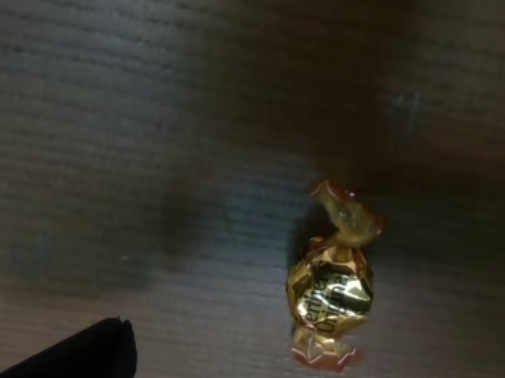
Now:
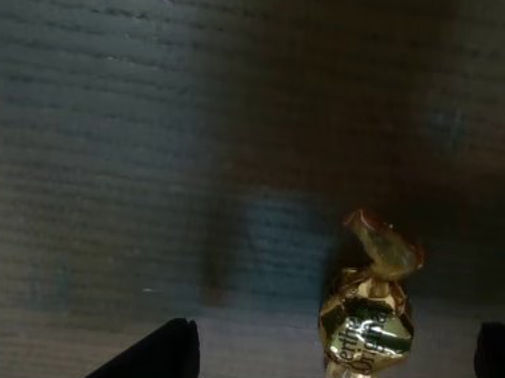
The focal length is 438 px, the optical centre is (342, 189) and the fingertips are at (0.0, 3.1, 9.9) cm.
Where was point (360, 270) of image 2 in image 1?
[325, 238]
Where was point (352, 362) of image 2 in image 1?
[317, 323]
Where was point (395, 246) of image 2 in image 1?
[357, 215]
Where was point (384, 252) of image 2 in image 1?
[348, 220]
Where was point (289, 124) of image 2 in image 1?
[263, 101]
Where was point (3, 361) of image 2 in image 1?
out of view
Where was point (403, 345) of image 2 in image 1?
[363, 307]
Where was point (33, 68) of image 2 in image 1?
[25, 39]
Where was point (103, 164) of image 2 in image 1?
[89, 134]
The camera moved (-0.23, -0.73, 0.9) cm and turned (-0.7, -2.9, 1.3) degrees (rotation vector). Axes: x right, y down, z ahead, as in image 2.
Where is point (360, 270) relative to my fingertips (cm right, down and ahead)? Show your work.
Match in image 1: (325, 238)
Lens distortion: small
Corrected for the turn = (325, 238) rotated by (0.7, 2.9, -1.3) degrees = (348, 233)
Parallax in y = 233 − 270 = -37 px
Pixels from centre = 233 − 189 = 44 px
Depth = (focal length × move down − pixels from centre × move ahead) ÷ parallax = (438 × (-0.73) − 44 × 0.9) ÷ (-37) = (-319.74 − 39.6) ÷ (-37) = -359.34 ÷ (-37) = 9.7 cm
Right of the camera = (x − centre x) × depth ÷ focal length = (360 − 342) × 9.7 ÷ 438 = 0.4 cm
Down from the camera = (y − centre y) × depth ÷ focal length = (270 − 189) × 9.7 ÷ 438 = 1.8 cm
From the fingertips = (right, down, depth) − fingertips = (0.4, 1.8, 9.7) − (0.0, 3.1, 9.9) = (0.4, -1.3, -0.2) cm
Is that point where the fingertips would close? maybe
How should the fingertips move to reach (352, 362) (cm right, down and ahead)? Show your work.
Match in image 1: (317, 323)
Lens distortion: small
Corrected for the turn = (317, 323) rotated by (0.7, 2.9, -1.3) degrees = (342, 317)
Parallax in y = 317 − 362 = -45 px
Pixels from centre = 317 − 189 = 128 px
Depth = (focal length × move down − pixels from centre × move ahead) ÷ parallax = (438 × (-0.73) − 128 × 0.9) ÷ (-45) = (-319.74 − 115.2) ÷ (-45) = -434.94 ÷ (-45) = 9.7 cm
Right of the camera = (x − centre x) × depth ÷ focal length = (352 − 342) × 9.7 ÷ 438 = 0.2 cm
Down from the camera = (y − centre y) × depth ÷ focal length = (362 − 189) × 9.7 ÷ 438 = 3.8 cm
From the fingertips = (right, down, depth) − fingertips = (0.2, 3.8, 9.7) − (0.0, 3.1, 9.9) = (0.2, 0.7, -0.2) cm
Is that point where the fingertips would close? yes
